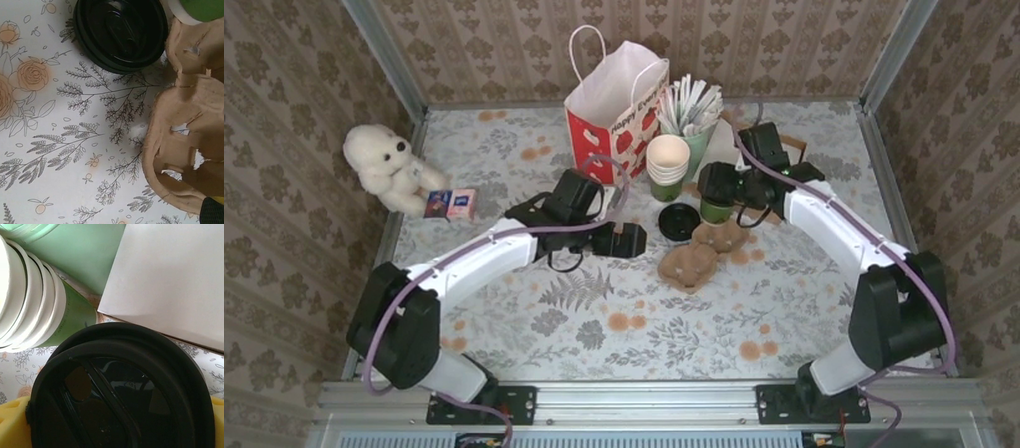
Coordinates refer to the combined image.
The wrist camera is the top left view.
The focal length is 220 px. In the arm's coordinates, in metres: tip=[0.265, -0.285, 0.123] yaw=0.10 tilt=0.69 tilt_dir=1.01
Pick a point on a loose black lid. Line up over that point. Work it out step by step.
Loose black lid: pixel (121, 26)
Where the gripper would land: (33, 176)
Offset right in the picture ~ 0.078 m
Offset up in the picture ~ 0.138 m
Picture right, in the arm's axes = (cos(yaw), sin(yaw)) = (cos(0.10), sin(0.10)) = (0.995, 0.100)
Picture up, in the arm's axes = (-sin(yaw), cos(yaw)) = (-0.100, 0.995)
Move = offset right * picture right + offset up * picture up = 0.078 * (0.995, 0.100) + 0.138 * (-0.100, 0.995) = (0.064, 0.145) m
Target = tip + move = (0.265, -0.285) + (0.064, 0.145) = (0.329, -0.140) m
Distance to move = sqrt(0.064**2 + 0.145**2) = 0.158 m
Already lined up (within 0.02 m)? 0.158 >= 0.02, so no
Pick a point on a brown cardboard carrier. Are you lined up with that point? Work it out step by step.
Brown cardboard carrier: pixel (205, 114)
Where the gripper would land: (33, 176)
Offset right in the picture ~ 0.151 m
Offset up in the picture ~ 0.051 m
Picture right, in the arm's axes = (cos(yaw), sin(yaw)) = (cos(0.10), sin(0.10)) = (0.995, 0.100)
Picture up, in the arm's axes = (-sin(yaw), cos(yaw)) = (-0.100, 0.995)
Move = offset right * picture right + offset up * picture up = 0.151 * (0.995, 0.100) + 0.051 * (-0.100, 0.995) = (0.145, 0.066) m
Target = tip + move = (0.265, -0.285) + (0.145, 0.066) = (0.410, -0.219) m
Distance to move = sqrt(0.145**2 + 0.066**2) = 0.159 m
Lined up (within 0.02 m)? 0.159 >= 0.02, so no
